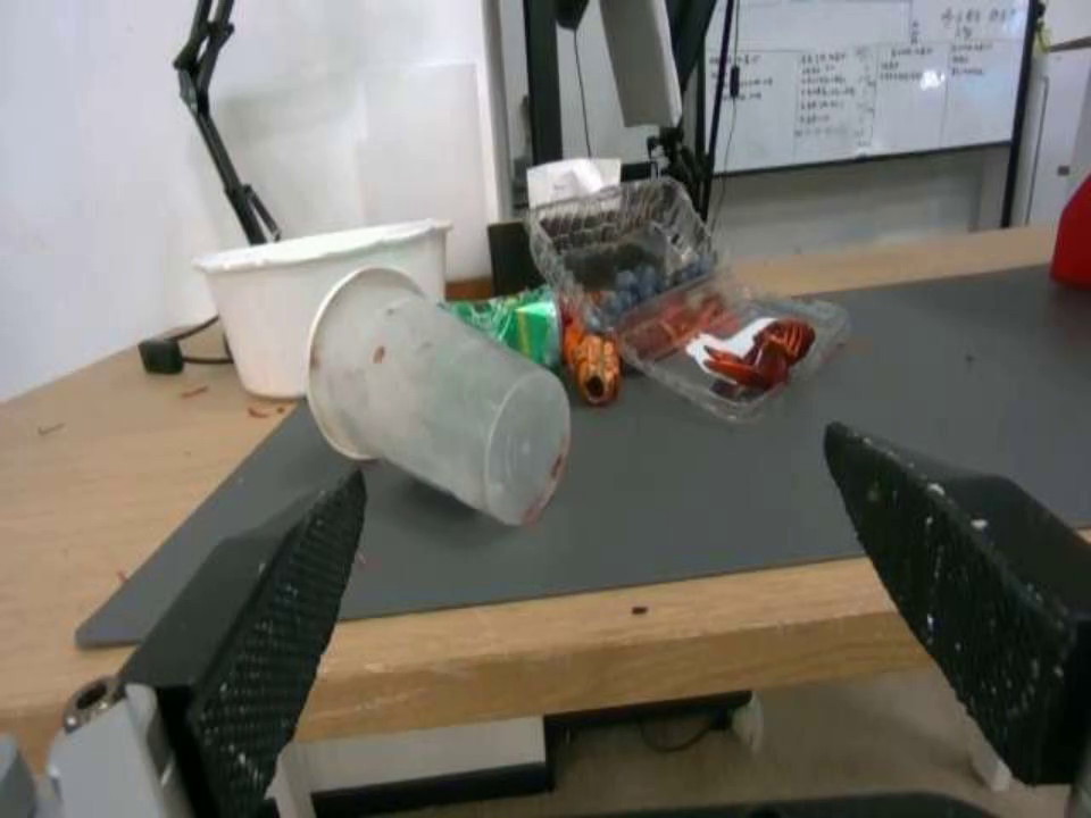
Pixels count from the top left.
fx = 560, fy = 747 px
### From end to end, how long is the translucent plastic cup? Use a full sentence.
From one end to the other, the translucent plastic cup is roughly 151 mm.

### Can you measure the green snack wrapper at (x=521, y=322) to the translucent plastic cup at (x=410, y=387)? Use a full sentence.
The real-world distance between the green snack wrapper at (x=521, y=322) and the translucent plastic cup at (x=410, y=387) is approximately 160 mm.

### what is distance of the translucent plastic cup to the camera
Use a full sentence.
The estimated depth of the translucent plastic cup from the camera is 266 mm.

